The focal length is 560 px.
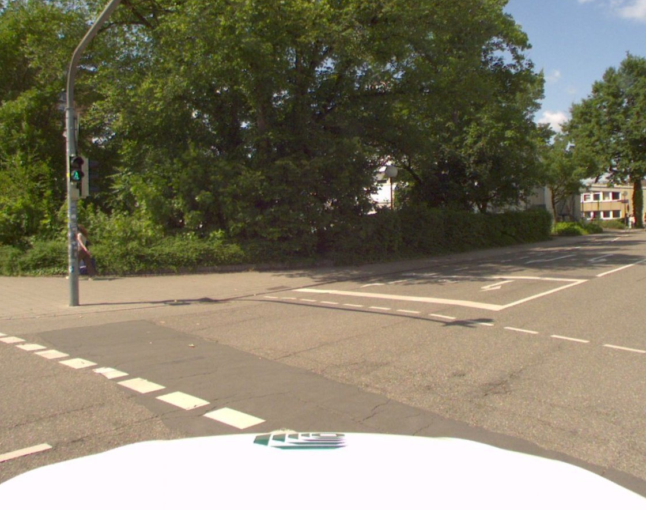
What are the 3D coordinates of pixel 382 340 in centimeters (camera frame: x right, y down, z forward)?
(75, 108, 741)

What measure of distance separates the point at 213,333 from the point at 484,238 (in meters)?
25.2

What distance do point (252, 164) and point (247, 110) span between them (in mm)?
2239

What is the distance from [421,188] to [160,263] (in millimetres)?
17574

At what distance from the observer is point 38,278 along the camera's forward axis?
16286 mm

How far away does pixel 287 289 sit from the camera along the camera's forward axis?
14376 millimetres

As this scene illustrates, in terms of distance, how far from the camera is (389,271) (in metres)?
18.3

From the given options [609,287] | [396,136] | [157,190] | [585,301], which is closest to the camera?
[585,301]

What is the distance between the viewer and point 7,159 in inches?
771

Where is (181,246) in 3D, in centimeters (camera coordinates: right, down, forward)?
(-459, -28, 1773)

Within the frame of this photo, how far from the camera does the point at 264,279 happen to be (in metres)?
16.2

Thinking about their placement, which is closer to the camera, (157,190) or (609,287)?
(609,287)

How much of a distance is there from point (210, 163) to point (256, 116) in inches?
92.9

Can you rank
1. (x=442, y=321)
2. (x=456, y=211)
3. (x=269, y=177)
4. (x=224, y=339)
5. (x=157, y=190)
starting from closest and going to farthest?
(x=224, y=339)
(x=442, y=321)
(x=157, y=190)
(x=269, y=177)
(x=456, y=211)

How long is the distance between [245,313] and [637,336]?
6029 millimetres

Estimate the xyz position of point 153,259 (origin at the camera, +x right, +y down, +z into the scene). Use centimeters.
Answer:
(-537, 13, 1727)

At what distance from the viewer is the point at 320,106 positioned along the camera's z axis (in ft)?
68.6

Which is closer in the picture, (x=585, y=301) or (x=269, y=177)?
(x=585, y=301)

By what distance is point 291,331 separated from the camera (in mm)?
8090

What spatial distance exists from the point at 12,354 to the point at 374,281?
32.2 feet

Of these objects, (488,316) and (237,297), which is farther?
(237,297)

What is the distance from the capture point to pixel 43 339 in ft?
25.3

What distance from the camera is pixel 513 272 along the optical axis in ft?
53.3
